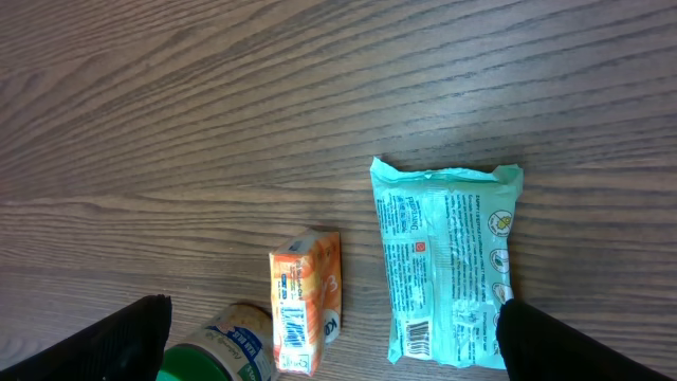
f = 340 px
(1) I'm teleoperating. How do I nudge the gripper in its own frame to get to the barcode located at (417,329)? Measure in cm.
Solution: 4.7 right, 8.4 down and 7.4 forward
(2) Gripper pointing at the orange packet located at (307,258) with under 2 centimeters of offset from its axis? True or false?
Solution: False
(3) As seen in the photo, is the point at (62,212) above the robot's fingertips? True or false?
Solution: True
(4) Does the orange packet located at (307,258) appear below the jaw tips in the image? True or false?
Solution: False
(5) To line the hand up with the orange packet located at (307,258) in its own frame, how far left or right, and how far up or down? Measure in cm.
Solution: 1.6 left and 4.1 down
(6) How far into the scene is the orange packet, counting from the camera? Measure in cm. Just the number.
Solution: 18.6
